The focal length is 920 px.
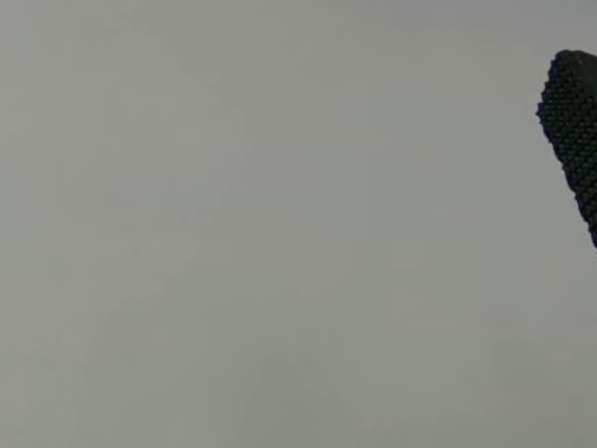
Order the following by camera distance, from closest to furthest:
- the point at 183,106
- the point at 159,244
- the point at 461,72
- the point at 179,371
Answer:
the point at 179,371 → the point at 159,244 → the point at 183,106 → the point at 461,72

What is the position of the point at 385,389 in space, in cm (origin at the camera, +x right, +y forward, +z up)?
(2.2, 27.0, -4.5)

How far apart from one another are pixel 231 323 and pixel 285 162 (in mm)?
78

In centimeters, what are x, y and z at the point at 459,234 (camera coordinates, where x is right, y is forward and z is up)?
(5.2, 32.4, -0.3)

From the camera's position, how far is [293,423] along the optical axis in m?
0.26

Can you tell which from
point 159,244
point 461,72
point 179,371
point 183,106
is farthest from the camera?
point 461,72

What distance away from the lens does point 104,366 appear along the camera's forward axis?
25.1cm

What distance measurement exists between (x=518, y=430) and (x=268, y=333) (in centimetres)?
7.2

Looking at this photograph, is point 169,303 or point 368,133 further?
point 368,133

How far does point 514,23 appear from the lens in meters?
0.43

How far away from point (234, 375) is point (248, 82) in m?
0.14

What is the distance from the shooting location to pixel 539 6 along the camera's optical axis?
45.3 centimetres

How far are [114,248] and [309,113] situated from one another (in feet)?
0.35

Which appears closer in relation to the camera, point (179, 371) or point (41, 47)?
point (179, 371)

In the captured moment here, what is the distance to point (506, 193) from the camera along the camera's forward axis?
345 millimetres

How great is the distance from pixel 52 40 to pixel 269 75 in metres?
0.09

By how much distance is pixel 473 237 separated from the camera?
1.066ft

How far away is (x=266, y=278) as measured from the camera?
28.8 centimetres

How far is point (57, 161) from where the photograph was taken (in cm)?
30.2

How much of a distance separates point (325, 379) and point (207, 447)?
4.2 centimetres

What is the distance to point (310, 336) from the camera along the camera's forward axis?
0.907 ft

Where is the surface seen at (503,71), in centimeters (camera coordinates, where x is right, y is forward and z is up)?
(8.4, 40.4, 6.5)
